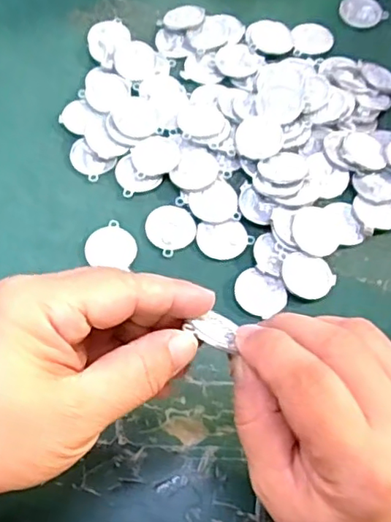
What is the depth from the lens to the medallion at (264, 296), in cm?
32.4
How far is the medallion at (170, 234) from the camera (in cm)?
34.1
